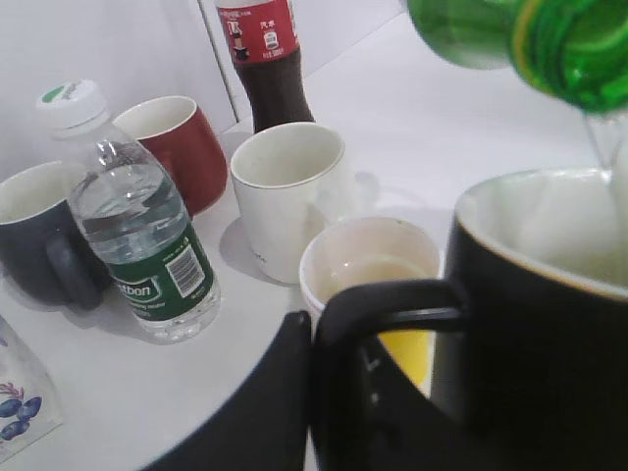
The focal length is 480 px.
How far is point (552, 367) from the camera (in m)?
0.076
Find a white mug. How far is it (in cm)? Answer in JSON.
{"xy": [289, 201], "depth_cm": 31.3}
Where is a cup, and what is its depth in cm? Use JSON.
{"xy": [540, 324], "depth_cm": 7.7}
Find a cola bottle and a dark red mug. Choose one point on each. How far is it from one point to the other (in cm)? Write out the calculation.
Cola bottle: pixel (270, 59), depth ≈ 41.1 cm
Dark red mug: pixel (172, 147), depth ≈ 41.5 cm
Offset across the image ≈ 11.3 cm
Depth offset = 41.5 - 41.1 = 0.4 cm
Straight-line distance = √(offset across the image² + depth offset²) = √(11.3² + 0.4²) = 11.3 cm
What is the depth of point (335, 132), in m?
0.355
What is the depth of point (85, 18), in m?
0.426
